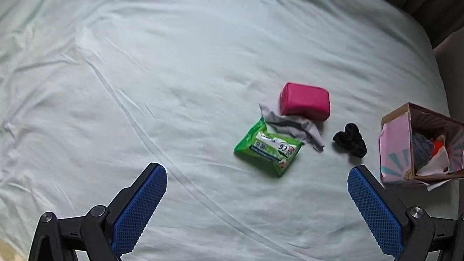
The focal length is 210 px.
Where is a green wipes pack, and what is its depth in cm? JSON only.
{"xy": [268, 148], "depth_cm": 34.7}
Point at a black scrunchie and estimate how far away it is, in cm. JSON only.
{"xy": [350, 139], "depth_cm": 40.1}
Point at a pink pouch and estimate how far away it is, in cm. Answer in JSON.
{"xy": [304, 101], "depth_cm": 38.6}
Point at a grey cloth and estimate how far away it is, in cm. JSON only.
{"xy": [293, 125], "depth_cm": 40.5}
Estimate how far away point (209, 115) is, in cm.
37.4
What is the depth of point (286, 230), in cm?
33.0
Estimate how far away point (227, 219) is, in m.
0.318
